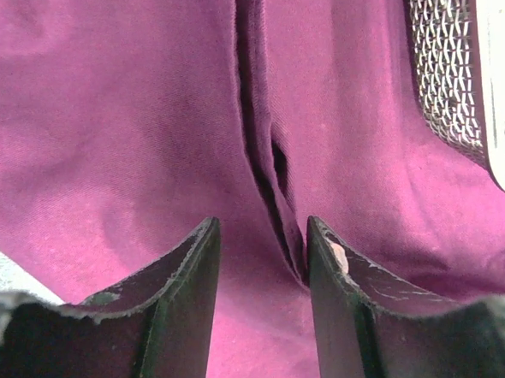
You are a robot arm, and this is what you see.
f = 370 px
the cloth located at 131,103 distance from fingertips: 8.5 centimetres
